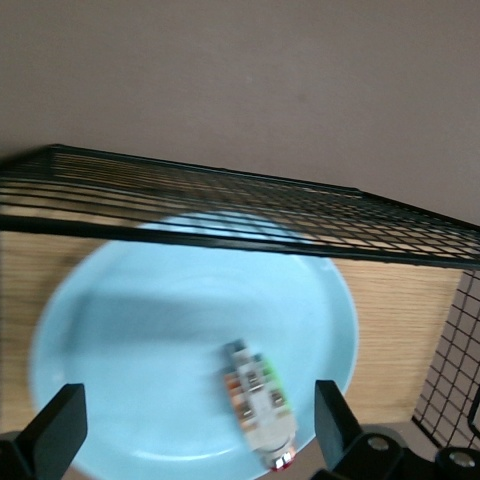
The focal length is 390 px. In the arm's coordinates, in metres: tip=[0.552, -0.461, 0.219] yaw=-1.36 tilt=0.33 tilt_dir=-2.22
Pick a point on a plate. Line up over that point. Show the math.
Plate: pixel (140, 320)
Spot straight below the gripper: (183, 312)
Gap right in the image ≈ -0.025 m
Gap up in the image ≈ -0.001 m
Image right, in the arm's axes = (cos(yaw), sin(yaw)) = (cos(-1.36), sin(-1.36)) = (0.209, -0.978)
Image up, in the arm's axes = (-sin(yaw), cos(yaw)) = (0.978, 0.209)
Move = gap right * image right + gap up * image up = -0.025 * (0.209, -0.978) + (-0.001) * (0.978, 0.209) = (-0.006, 0.024) m
Target = tip + move = (0.552, -0.461) + (-0.006, 0.024) = (0.546, -0.437) m
Length of the move = sqrt((-0.006)^2 + 0.024^2) = 0.025 m
Lined up before moving (within 0.02 m)? 0.025 >= 0.02, so no
